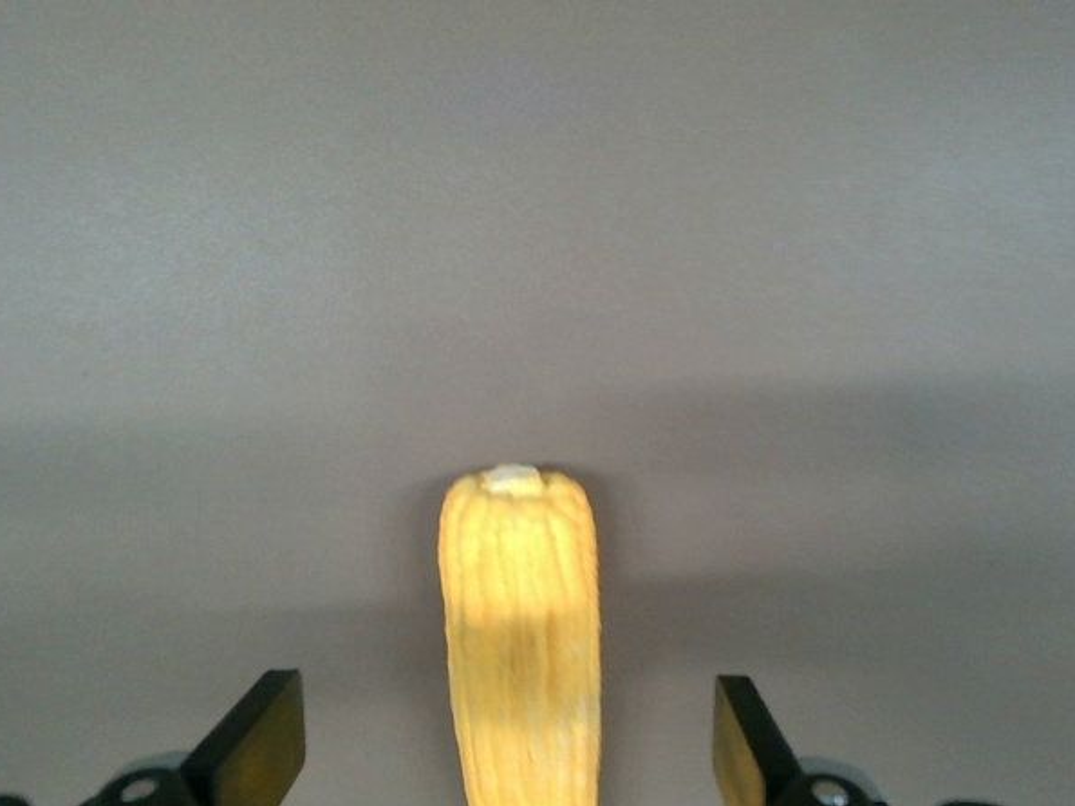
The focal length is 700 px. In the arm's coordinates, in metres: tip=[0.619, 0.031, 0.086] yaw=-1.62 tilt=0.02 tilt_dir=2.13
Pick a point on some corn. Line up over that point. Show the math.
Corn: at (521, 633)
Where the gripper would land: (526, 616)
Error right in the picture ≈ -0.002 m
Error up in the picture ≈ -0.006 m
Picture right, in the arm's axes = (cos(yaw), sin(yaw)) = (cos(-1.62), sin(-1.62)) = (-0.049, -0.999)
Picture up, in the arm's axes = (-sin(yaw), cos(yaw)) = (0.999, -0.049)
Move = error right * picture right + error up * picture up = -0.002 * (-0.049, -0.999) + (-0.006) * (0.999, -0.049) = (-0.006, 0.002) m
Goal = tip + move = (0.619, 0.031) + (-0.006, 0.002) = (0.613, 0.033) m
Length of the move = sqrt((-0.006)^2 + 0.002^2) = 0.006 m
Lined up before the move (within 0.02 m)? 0.006 < 0.02, so yes
